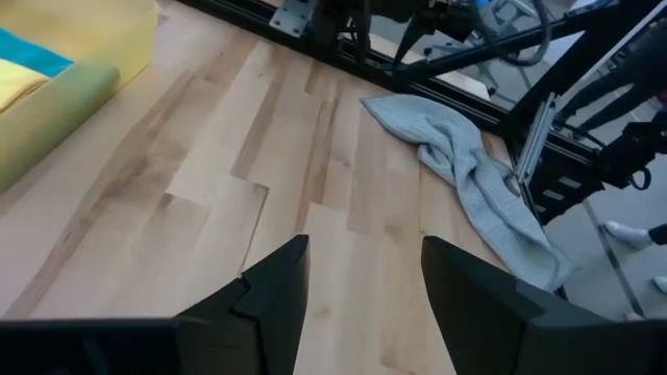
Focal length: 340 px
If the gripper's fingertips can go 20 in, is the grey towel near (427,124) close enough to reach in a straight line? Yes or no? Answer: yes
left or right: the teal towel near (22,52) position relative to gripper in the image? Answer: left
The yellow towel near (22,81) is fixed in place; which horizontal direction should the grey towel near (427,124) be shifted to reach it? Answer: left
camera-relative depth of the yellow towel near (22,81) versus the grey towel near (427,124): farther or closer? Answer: closer
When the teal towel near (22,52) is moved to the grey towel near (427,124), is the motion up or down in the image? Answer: down
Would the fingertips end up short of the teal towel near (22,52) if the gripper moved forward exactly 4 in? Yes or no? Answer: yes
